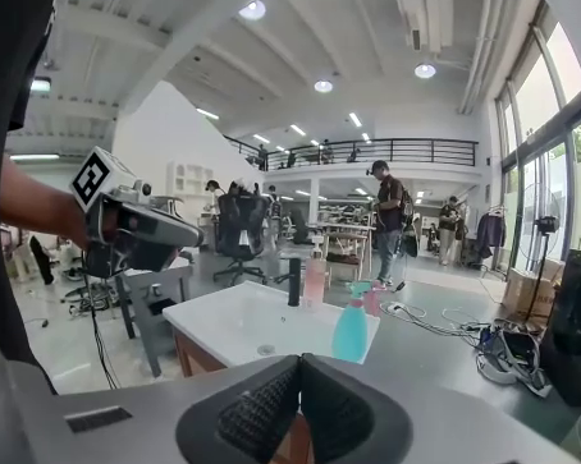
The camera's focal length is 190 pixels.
The spot at (x=238, y=343) is how far from the camera? Tell me briefly.
Answer:
Its depth is about 0.47 m.
Where along the depth axis is the spot at (x=184, y=137), counting from the camera? Tell me briefly.
Answer:
Depth: 4.07 m.
Depth to the spot at (x=447, y=252), please. Tell me briefly.
Answer:
Somewhere near 4.51 m.
What depth would a depth sensor at the camera report for the spot at (x=141, y=302)? Tell me briefly.
Answer:
The camera is 1.08 m from the spot at (x=141, y=302).
